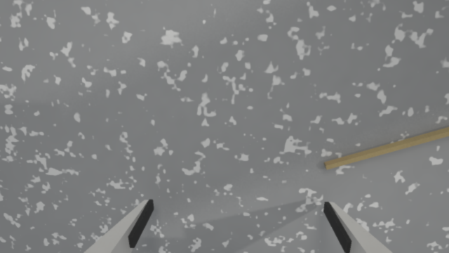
vertical aim offset for the driver bit, gripper frame = up by 3.2 centimetres
vertical aim offset for the point at x=269, y=168, gripper frame = up by 1.8 centimetres
vertical aim offset for the point at x=317, y=46, gripper frame = up by 7.7 centimetres
vertical aim offset for the point at x=266, y=43, gripper frame = up by 7.9 centimetres
the driver bit left-right relation to gripper = right
